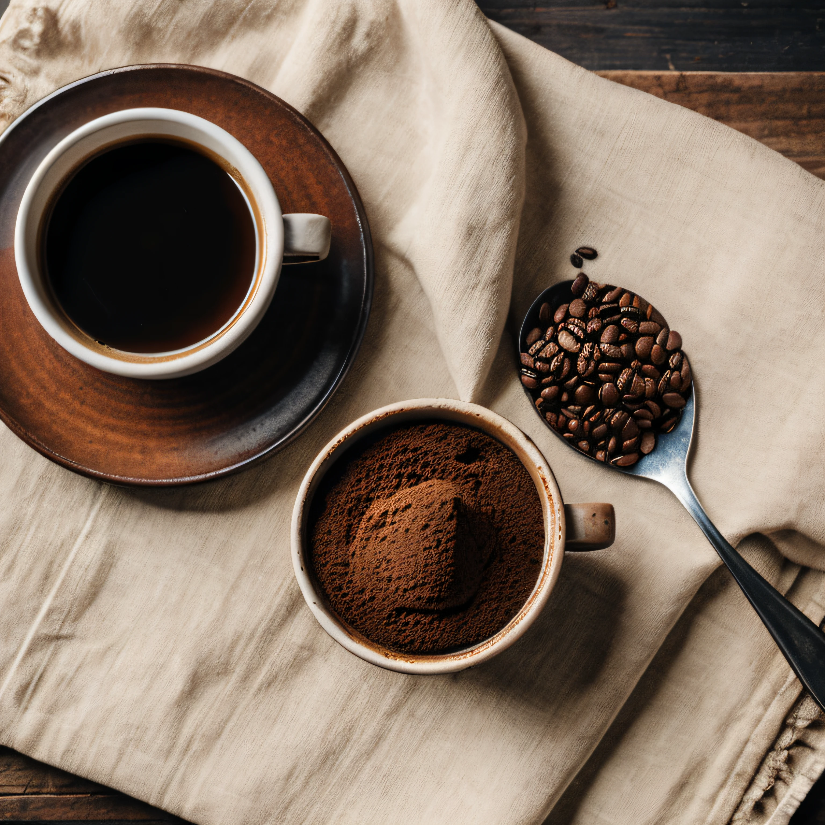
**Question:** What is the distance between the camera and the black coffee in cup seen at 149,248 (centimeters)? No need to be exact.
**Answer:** Depth: 33 cm.

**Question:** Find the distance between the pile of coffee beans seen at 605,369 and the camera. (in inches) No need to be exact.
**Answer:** It's 14 in away.

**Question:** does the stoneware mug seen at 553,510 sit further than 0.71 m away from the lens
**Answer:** no

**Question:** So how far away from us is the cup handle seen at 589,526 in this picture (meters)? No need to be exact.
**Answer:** 0.31 m.

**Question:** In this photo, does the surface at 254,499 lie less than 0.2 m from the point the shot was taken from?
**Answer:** no

